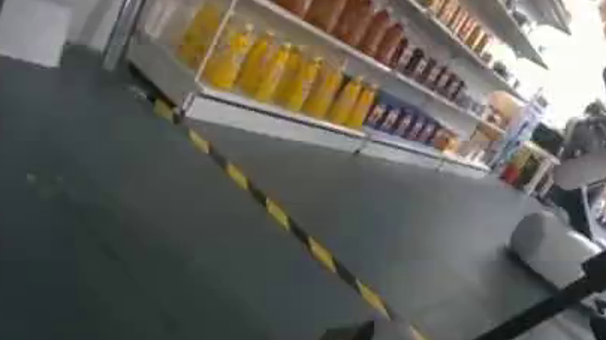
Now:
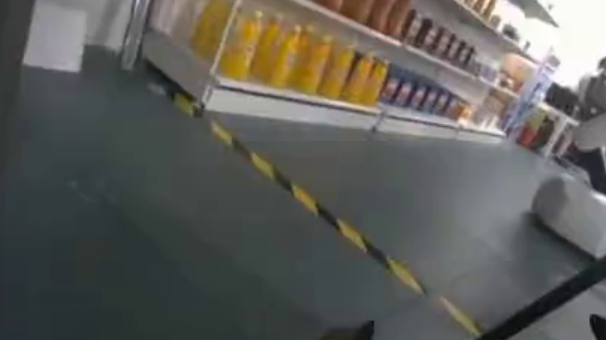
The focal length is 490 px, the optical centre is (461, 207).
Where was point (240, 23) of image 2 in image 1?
[229, 35]
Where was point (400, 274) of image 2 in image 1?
[368, 298]
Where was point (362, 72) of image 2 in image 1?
[350, 95]
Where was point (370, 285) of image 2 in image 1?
[334, 306]
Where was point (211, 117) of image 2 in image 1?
[190, 125]
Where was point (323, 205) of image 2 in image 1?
[296, 222]
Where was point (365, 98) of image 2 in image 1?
[351, 120]
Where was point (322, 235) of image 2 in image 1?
[291, 253]
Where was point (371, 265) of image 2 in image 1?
[340, 287]
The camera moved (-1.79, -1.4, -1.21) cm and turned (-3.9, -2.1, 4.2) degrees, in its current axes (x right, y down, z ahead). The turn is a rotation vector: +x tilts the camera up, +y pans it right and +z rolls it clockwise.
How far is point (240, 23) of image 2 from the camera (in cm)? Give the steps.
In image 1: (229, 35)
Lens distortion: small
Corrected for the turn = (229, 35) rotated by (3.9, 2.1, -4.2) degrees = (232, 17)
Parallax in x = 232 - 240 = -8 px, too small to triangulate
Depth ≈ 148.7 cm
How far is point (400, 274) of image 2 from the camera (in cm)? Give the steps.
In image 1: (368, 298)
Lens distortion: small
Corrected for the turn = (368, 298) rotated by (3.9, 2.1, -4.2) degrees = (393, 269)
Parallax in x = 393 - 400 = -7 px, too small to triangulate
Depth ≈ 118.1 cm
